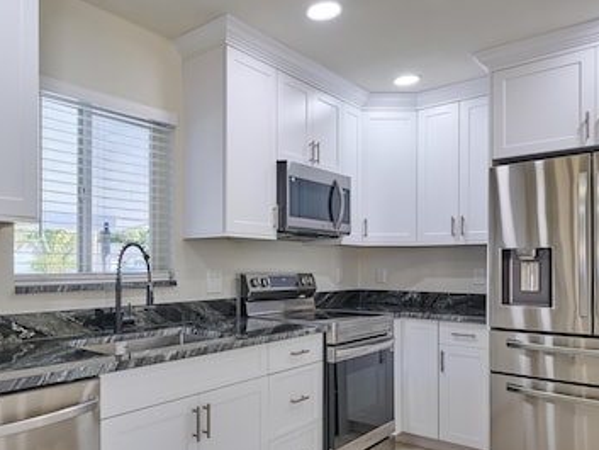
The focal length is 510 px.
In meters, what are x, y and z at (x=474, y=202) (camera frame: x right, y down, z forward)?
(1.16, -0.13, 3.54)

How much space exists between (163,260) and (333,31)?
1.53 m

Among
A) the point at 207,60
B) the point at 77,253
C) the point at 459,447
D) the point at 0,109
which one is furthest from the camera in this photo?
the point at 459,447

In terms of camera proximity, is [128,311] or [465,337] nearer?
[128,311]

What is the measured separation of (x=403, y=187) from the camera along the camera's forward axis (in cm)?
383

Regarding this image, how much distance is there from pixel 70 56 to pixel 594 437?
125 inches

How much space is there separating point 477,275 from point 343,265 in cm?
101

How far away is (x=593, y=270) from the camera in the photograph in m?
2.65

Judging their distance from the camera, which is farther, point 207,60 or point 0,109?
point 207,60

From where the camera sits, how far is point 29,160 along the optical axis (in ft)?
6.04

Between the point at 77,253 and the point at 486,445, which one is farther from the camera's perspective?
the point at 486,445

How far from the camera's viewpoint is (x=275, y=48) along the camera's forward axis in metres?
2.94

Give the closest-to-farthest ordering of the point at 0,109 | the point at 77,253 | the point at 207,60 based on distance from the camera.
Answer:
the point at 0,109 < the point at 77,253 < the point at 207,60

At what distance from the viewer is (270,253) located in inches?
134

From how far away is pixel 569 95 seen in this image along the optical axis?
2.89 m

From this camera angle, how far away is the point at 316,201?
10.4 feet

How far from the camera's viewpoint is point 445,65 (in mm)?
3365

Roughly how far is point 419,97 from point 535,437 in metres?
2.37

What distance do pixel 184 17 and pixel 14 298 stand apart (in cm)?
159

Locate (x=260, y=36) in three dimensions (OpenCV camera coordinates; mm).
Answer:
(-222, -1001, 2826)

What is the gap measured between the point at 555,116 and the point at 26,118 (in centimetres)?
261

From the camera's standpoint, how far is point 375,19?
2.70 metres

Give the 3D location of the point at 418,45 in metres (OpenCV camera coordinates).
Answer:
(0.66, -1.00, 3.03)
